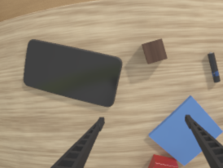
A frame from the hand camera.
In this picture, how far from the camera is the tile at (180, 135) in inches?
9.8 in
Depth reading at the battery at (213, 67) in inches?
8.7 in
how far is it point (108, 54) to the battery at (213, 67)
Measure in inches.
5.8 in
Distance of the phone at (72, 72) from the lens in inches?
9.8 in
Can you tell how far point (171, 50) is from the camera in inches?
9.2 in
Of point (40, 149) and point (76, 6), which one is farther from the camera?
point (40, 149)
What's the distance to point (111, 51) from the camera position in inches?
9.6 in
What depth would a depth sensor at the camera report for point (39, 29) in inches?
9.9 in
